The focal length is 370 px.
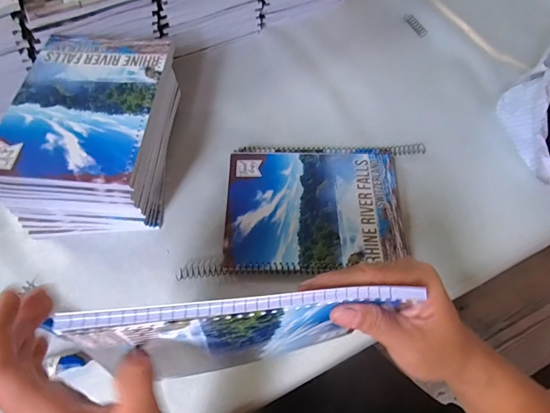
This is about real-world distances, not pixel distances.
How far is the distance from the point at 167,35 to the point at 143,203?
26.9cm

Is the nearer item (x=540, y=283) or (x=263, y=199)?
(x=263, y=199)

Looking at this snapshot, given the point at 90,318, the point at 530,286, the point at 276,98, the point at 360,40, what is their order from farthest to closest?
the point at 530,286
the point at 360,40
the point at 276,98
the point at 90,318

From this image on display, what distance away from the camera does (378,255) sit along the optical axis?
393mm

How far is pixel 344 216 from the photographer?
1.364 feet

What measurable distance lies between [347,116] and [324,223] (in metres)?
0.18

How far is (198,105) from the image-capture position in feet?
1.65

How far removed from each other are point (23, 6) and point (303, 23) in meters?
0.38

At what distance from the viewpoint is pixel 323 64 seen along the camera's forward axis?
0.55 m

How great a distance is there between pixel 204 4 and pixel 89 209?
32.0cm

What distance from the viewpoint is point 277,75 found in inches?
21.05

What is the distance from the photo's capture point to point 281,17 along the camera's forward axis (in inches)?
23.06

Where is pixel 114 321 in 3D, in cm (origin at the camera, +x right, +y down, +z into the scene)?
(-8.2, 5.8, 18.7)

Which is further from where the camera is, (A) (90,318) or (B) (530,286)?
(B) (530,286)

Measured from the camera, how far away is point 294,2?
0.57 metres

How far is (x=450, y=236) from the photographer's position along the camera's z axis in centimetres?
41.1

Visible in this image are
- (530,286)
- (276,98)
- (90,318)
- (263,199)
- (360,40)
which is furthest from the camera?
(530,286)

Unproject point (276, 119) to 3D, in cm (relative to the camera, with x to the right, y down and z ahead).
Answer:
(0.2, -11.8, 49.8)

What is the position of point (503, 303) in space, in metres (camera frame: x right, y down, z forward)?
(0.601, 0.255, 0.973)

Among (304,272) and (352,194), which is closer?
(304,272)

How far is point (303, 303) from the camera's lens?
0.658 ft

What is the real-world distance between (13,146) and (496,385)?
1.480 feet

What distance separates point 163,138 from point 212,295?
194mm
